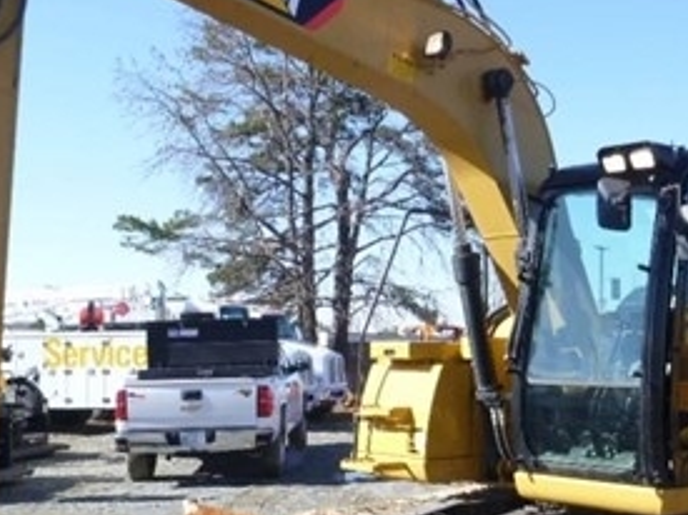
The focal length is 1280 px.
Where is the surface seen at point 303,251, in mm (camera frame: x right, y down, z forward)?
(-957, -146, 31331)

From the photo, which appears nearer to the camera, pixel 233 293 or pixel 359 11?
pixel 359 11

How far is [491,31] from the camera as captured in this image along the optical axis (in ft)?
23.7

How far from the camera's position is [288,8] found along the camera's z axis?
632cm

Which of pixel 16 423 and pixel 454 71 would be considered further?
pixel 16 423

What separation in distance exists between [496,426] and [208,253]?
25881 millimetres

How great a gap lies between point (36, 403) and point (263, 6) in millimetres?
13215

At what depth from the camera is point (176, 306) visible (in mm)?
29862

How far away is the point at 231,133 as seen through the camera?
3173 cm

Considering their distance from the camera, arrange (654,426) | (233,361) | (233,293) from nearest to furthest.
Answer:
(654,426) → (233,361) → (233,293)

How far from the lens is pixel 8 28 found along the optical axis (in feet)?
18.2

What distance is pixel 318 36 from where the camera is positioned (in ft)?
21.2

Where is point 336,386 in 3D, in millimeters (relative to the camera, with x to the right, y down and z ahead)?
(-144, 2667, 26441)

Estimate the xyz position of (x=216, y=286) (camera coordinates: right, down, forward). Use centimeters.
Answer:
(-315, 72, 3204)

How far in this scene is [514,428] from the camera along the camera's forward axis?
21.9 ft

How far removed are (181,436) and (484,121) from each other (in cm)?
922

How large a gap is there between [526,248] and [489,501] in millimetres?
1746

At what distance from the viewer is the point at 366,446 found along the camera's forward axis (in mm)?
7435

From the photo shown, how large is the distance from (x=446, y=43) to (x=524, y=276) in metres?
1.31

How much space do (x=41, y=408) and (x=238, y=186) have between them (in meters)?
14.0

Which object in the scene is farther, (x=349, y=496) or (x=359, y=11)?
(x=349, y=496)

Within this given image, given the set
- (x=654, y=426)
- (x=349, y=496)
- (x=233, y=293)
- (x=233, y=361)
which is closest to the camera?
(x=654, y=426)

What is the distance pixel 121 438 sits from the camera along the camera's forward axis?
15441 millimetres
